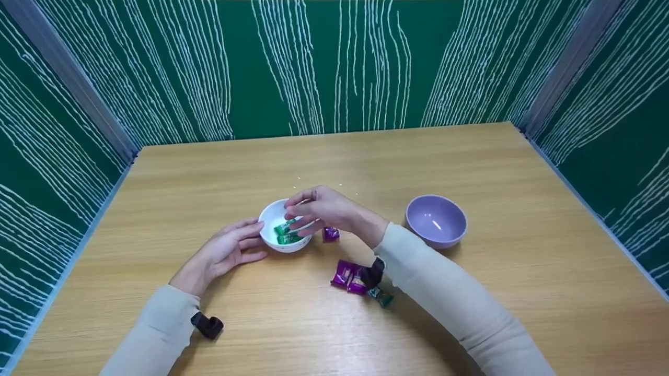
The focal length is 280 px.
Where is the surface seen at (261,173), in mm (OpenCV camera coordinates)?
(-158, -44, 723)

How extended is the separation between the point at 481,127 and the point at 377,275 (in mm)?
628

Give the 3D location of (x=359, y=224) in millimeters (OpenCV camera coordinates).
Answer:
(60, 54, 440)

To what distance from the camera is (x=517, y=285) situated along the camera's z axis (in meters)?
0.495

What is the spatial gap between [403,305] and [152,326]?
1.284 ft

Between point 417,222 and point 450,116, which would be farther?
point 450,116

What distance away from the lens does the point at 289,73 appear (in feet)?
2.252

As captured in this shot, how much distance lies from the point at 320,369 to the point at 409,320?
166 millimetres

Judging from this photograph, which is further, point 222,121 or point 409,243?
point 222,121

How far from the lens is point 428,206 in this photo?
554 mm

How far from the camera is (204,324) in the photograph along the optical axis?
0.448 m

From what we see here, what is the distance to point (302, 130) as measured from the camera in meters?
0.817

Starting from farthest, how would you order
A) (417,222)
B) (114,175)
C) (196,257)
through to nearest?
1. (114,175)
2. (417,222)
3. (196,257)

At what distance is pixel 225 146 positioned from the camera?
809 millimetres

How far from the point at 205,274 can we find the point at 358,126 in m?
0.573

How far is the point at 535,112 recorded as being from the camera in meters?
0.795

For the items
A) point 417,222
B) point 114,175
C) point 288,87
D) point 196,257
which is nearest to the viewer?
point 196,257

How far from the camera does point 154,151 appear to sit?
808 mm

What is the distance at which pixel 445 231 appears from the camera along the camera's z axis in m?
0.537

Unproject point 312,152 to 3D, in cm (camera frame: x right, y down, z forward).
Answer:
(-2.5, -10.6, 77.6)

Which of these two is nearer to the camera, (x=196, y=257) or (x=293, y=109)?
(x=196, y=257)

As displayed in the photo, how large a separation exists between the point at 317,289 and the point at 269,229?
0.526 feet

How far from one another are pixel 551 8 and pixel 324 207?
68.2cm
